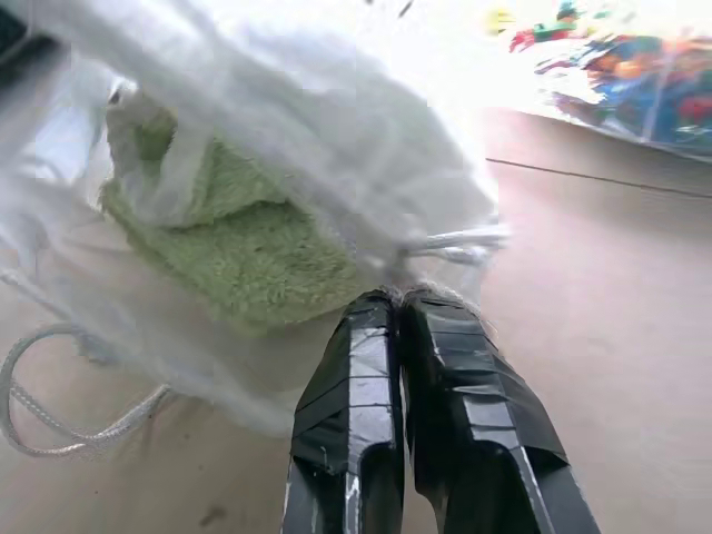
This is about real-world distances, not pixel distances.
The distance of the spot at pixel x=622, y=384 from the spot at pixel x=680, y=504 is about 3.4 centimeters.
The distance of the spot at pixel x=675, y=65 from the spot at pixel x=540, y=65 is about 6.5 centimeters.
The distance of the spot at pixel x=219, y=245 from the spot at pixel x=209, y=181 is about 2.0 centimeters.
